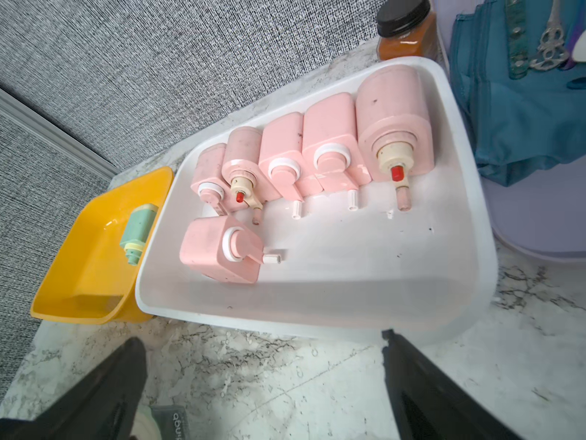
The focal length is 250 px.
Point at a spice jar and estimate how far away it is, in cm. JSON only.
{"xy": [407, 28], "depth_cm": 22.6}
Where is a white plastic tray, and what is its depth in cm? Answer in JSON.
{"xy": [378, 268], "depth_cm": 23.3}
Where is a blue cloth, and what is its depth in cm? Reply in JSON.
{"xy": [536, 124], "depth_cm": 18.4}
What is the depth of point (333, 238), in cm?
27.2
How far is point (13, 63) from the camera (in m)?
0.608
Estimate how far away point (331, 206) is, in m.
0.291
